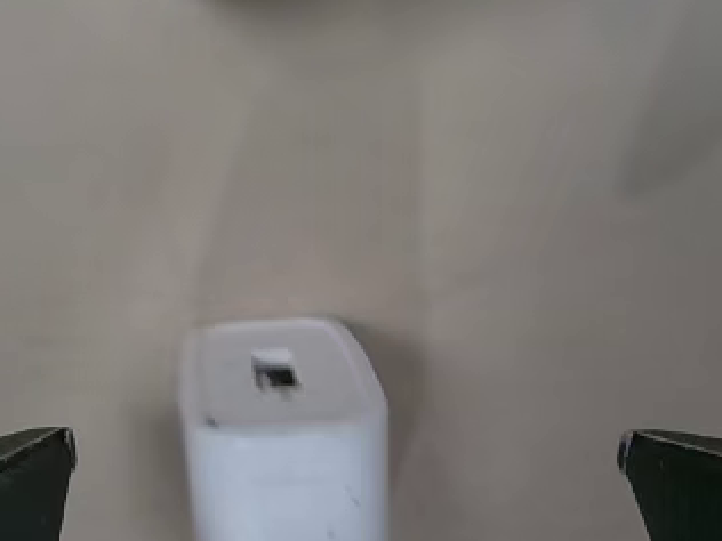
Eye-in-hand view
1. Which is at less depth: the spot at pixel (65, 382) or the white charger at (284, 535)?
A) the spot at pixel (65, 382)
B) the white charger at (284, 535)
B
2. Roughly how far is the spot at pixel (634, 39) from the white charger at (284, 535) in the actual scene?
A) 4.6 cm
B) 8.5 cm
B
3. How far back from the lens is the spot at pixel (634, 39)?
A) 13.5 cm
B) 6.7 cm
A
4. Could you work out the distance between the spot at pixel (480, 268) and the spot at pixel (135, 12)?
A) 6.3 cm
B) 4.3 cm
A
